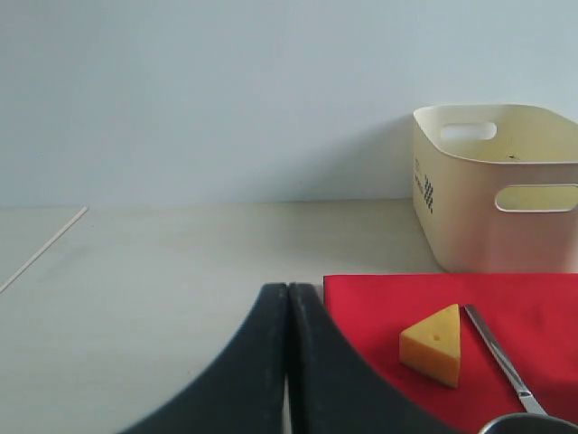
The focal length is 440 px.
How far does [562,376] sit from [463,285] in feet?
0.435

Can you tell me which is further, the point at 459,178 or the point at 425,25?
the point at 425,25

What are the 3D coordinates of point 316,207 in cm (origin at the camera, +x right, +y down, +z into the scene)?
(4.5, 1.6, 68.9)

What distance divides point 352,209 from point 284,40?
263mm

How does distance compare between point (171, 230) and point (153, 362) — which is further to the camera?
point (171, 230)

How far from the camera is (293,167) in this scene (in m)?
0.685

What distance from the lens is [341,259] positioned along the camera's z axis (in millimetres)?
548

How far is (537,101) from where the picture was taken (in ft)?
2.068

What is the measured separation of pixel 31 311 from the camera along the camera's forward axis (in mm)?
488

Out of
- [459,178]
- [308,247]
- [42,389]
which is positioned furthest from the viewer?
[308,247]

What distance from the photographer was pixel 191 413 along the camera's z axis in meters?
0.062

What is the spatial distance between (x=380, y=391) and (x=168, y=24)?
24.67 inches

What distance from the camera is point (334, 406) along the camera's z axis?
0.213 feet

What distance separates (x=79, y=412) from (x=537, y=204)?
54.9 cm

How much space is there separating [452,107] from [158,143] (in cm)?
43.5

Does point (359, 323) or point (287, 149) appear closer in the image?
point (359, 323)

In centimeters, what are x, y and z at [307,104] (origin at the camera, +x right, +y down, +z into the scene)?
(2.9, -13.4, 64.5)

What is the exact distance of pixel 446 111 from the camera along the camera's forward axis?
63.5 centimetres

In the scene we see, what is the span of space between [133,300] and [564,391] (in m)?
0.412

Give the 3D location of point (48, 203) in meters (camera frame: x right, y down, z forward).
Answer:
(-0.390, 0.011, 0.733)

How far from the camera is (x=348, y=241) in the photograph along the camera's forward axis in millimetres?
588

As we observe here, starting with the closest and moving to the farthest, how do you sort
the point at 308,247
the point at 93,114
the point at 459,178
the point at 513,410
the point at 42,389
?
1. the point at 513,410
2. the point at 42,389
3. the point at 459,178
4. the point at 308,247
5. the point at 93,114

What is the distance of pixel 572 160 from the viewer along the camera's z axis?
21.17 inches
